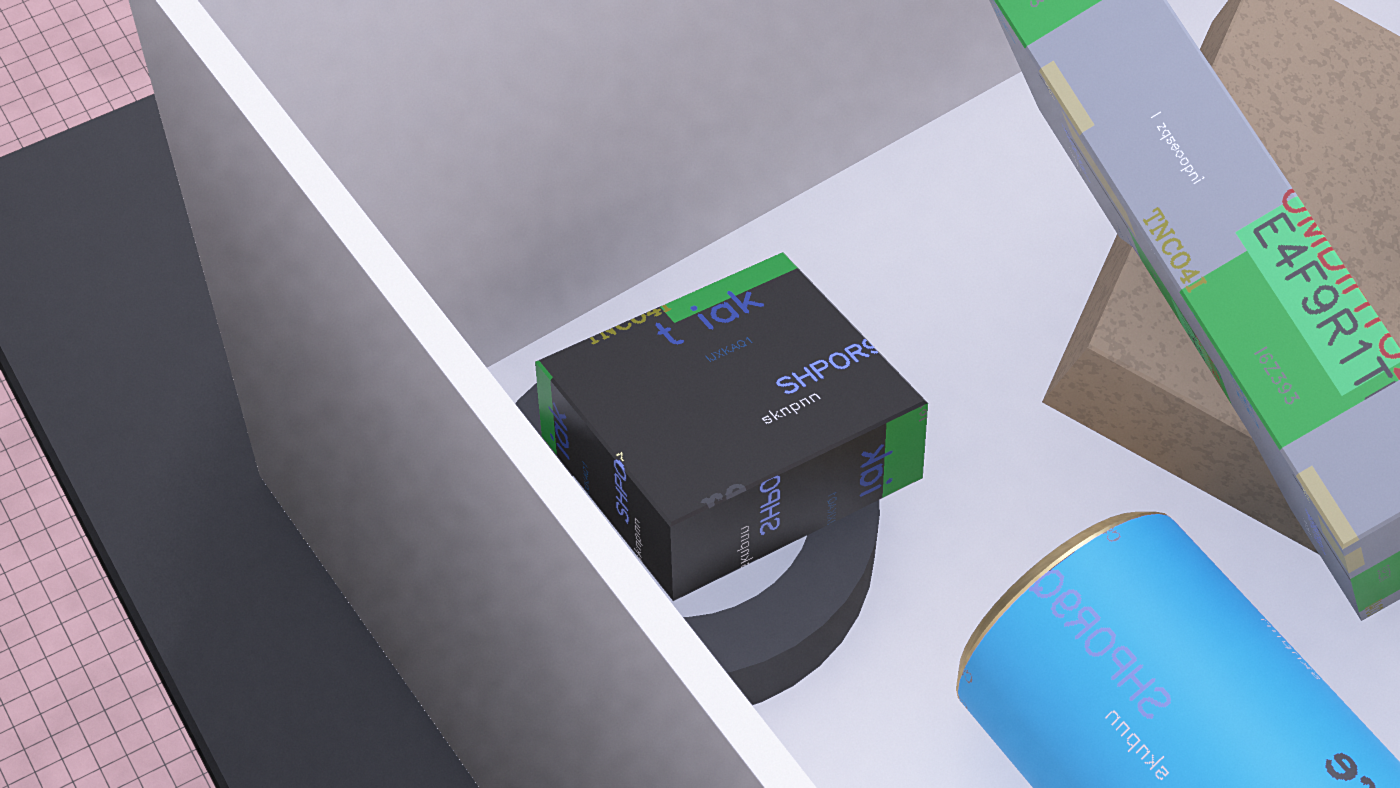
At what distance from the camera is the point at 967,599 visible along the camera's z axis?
70.1cm

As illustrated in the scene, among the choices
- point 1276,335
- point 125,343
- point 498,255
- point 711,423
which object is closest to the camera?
point 1276,335

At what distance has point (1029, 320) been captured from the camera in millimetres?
755

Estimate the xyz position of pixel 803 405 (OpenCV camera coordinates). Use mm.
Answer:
(28, 3, 660)

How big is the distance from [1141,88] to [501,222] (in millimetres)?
189

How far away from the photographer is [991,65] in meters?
0.797

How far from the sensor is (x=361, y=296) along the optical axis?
0.509 metres

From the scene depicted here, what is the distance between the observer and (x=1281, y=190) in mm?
587

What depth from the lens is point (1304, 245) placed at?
0.582 metres

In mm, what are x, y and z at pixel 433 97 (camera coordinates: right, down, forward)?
(-69, -76, 638)

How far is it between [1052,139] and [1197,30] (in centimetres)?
7.0

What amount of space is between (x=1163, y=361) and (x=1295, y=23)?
12.8 cm

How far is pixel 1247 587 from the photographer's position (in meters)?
0.703

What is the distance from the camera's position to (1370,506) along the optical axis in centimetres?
56.2

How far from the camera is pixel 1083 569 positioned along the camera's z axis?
62.2 cm

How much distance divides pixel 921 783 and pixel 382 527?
0.167 m

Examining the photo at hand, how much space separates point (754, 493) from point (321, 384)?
0.122 meters

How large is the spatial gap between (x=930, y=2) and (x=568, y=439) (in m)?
0.183

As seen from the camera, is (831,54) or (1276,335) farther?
(831,54)

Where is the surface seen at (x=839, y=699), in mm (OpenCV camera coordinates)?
(38, 84, 683)

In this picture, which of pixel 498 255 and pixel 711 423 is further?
pixel 498 255

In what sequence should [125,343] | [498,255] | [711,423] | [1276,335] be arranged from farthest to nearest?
1. [125,343]
2. [498,255]
3. [711,423]
4. [1276,335]
